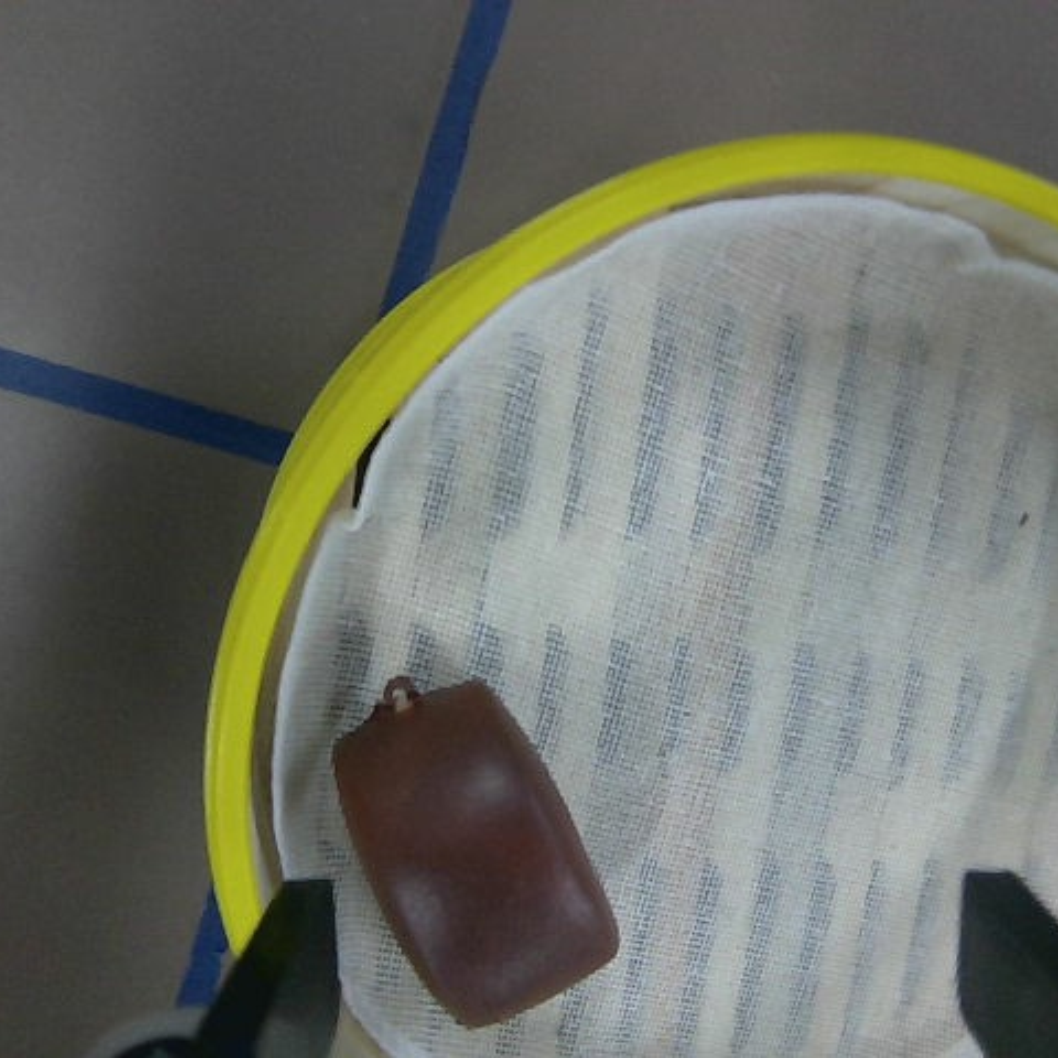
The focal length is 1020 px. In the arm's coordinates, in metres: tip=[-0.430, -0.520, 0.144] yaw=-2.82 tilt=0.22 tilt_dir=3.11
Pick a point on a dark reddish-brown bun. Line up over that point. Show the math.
Dark reddish-brown bun: at (472, 847)
Spot straight below the gripper: (562, 754)
Offset right in the image ≈ -0.023 m
Offset up in the image ≈ -0.002 m
Image right, in the arm's axes = (cos(yaw), sin(yaw)) = (cos(-2.82), sin(-2.82)) = (-0.949, -0.316)
Image up, in the arm's axes = (-sin(yaw), cos(yaw)) = (0.316, -0.949)
Move = offset right * image right + offset up * image up = -0.023 * (-0.949, -0.316) + (-0.002) * (0.316, -0.949) = (0.021, 0.009) m
New position = tip + move = (-0.430, -0.520) + (0.021, 0.009) = (-0.409, -0.511) m
Length of the move = sqrt(0.021^2 + 0.009^2) = 0.023 m
Already lined up (within 0.02 m)? 0.023 >= 0.02, so no
